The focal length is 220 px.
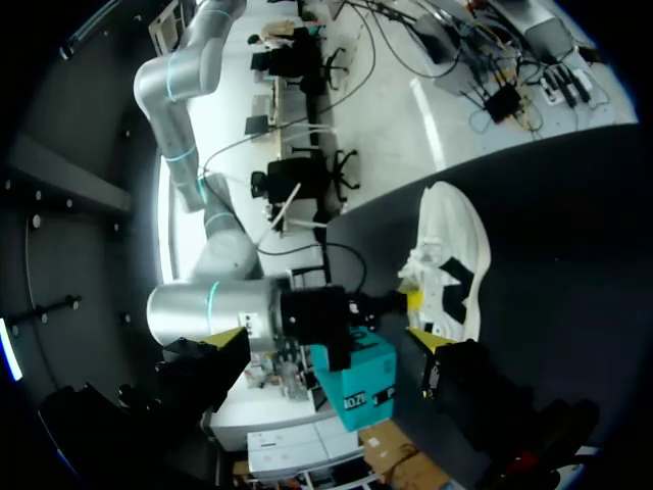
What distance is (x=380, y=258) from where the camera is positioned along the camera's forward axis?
557mm

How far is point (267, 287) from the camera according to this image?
0.243 metres

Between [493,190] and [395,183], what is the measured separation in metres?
1.493

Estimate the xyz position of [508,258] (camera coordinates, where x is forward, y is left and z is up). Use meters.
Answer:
(0.216, -0.243, -0.010)

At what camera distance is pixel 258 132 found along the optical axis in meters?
2.596

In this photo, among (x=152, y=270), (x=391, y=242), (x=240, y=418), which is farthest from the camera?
(x=240, y=418)

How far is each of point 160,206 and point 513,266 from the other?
10.846ft

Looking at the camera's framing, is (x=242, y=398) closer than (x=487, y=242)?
No

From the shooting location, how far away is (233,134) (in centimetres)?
287.2

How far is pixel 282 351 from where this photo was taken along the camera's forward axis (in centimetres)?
275.6

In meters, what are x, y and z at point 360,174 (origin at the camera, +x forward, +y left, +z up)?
(2.122, -0.335, 0.802)

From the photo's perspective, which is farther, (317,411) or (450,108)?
(317,411)

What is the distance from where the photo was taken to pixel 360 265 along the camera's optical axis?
2.221 ft

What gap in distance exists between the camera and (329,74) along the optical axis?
2.143 metres

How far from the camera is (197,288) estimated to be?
0.234 metres

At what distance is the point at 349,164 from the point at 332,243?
1752mm

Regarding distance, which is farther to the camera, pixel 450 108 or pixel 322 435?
pixel 322 435

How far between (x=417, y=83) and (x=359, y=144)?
1025mm

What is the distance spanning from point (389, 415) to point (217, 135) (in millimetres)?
3859

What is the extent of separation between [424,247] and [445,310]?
0.301 ft

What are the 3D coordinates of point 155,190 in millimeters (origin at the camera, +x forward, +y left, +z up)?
(2166, 2368, 836)

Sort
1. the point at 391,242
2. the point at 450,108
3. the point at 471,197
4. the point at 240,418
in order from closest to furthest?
1. the point at 471,197
2. the point at 391,242
3. the point at 450,108
4. the point at 240,418

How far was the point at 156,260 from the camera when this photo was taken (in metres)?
2.174
